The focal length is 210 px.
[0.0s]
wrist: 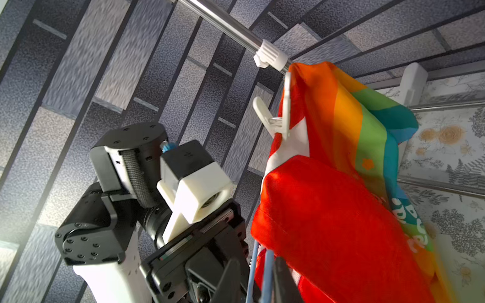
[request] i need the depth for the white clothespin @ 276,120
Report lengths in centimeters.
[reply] The distance between the lens and the white clothespin @ 276,120 is 21.7cm.
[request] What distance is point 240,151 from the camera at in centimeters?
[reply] The picture puts point 240,151 at a depth of 79.5cm.
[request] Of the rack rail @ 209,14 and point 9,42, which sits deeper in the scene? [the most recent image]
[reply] Looking at the rack rail @ 209,14 and point 9,42, the one further back is point 9,42.
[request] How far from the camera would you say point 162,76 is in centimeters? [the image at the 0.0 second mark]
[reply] The estimated depth of point 162,76 from the camera is 68.0cm.
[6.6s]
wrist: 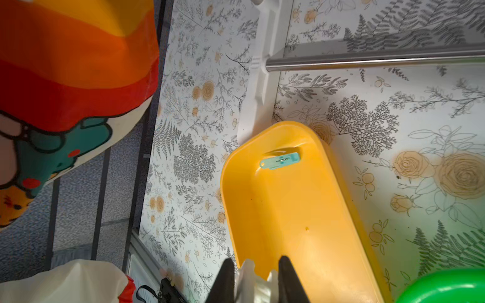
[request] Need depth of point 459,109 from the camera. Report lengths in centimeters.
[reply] As far as I can tell, point 459,109 is 19.4cm from the camera.
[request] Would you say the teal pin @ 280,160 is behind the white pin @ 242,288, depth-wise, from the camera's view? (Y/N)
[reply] Y.
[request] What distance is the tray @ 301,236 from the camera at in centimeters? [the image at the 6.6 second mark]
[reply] The tray @ 301,236 appears at a camera distance of 29.4cm.
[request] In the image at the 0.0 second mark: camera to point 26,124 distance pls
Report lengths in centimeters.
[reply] The distance between the lens and point 26,124 is 59.1cm.
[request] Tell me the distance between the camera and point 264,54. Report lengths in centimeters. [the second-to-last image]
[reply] Point 264,54 lies at roughly 35.5cm from the camera.
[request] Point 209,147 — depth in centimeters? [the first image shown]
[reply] From the lens, point 209,147 is about 75.4cm away.
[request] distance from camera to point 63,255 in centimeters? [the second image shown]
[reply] Point 63,255 sits 56.6cm from the camera.
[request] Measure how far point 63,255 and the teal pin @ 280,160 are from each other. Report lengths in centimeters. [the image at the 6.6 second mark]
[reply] Taking depth into account, point 63,255 and the teal pin @ 280,160 are 62.4cm apart.
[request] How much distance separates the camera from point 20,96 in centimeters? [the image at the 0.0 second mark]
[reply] The estimated depth of point 20,96 from the camera is 58.1cm.
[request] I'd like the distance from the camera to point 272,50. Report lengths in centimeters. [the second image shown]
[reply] The distance from the camera to point 272,50 is 30.7cm.
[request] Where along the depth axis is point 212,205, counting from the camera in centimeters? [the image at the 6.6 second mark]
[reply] The estimated depth of point 212,205 from the camera is 42.9cm.
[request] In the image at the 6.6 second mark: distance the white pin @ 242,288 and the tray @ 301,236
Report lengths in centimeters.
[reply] Straight-line distance, the white pin @ 242,288 to the tray @ 301,236: 23.8cm.
